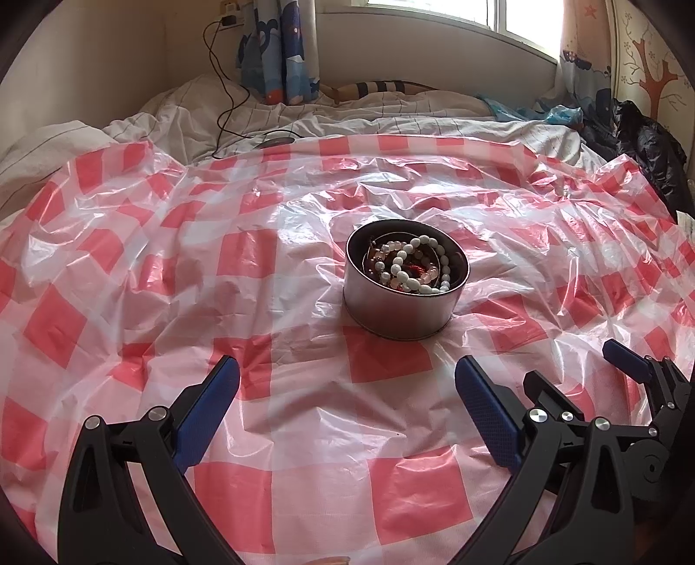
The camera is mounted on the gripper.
The distance between the camera and the point at x=532, y=315 comes out to 19.8 cm.
The actual distance between the point at x=471, y=391 and the point at x=374, y=90 is close to 100.0 cm.
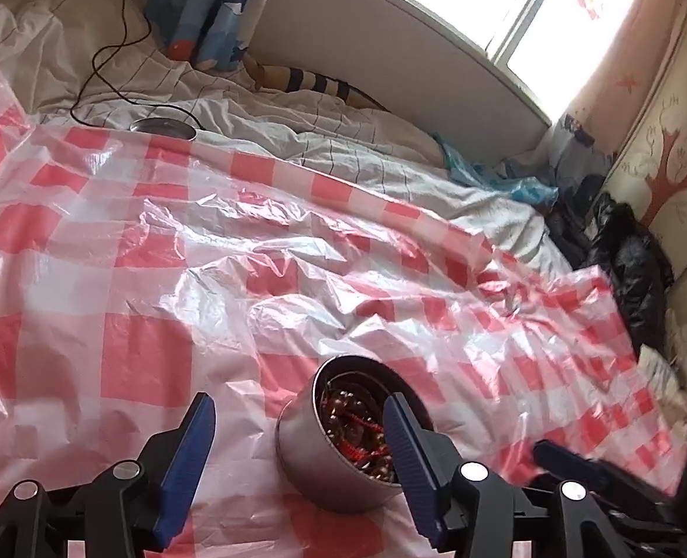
The distance between the camera and the point at x=512, y=286 comes out to 64.3 cm.
The actual distance between the point at x=453, y=190 and the point at x=458, y=327 is close to 44.5 cm.
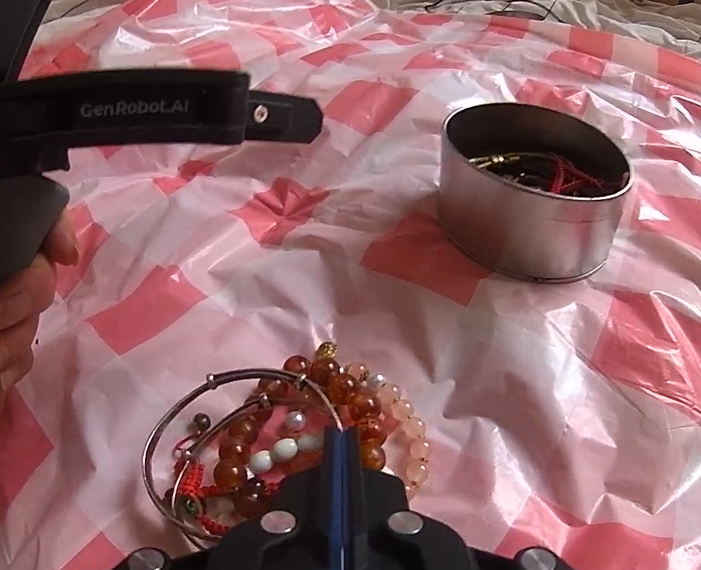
The distance between the camera and the point at x=381, y=338 comes out to 17.6 cm.
The actual distance between the point at x=596, y=403 and the point at x=572, y=393 is close to 1.1 cm.
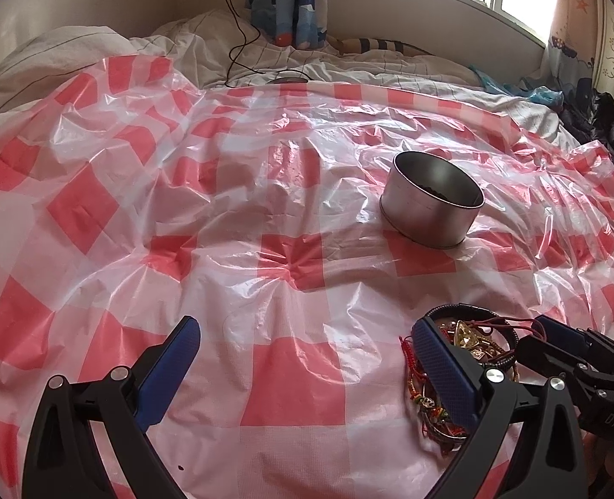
The distance between the camera and the point at x=418, y=274 comes out to 19.6 cm.
The actual distance between the point at x=390, y=240 and the point at x=444, y=364 is close to 15.3 cm.
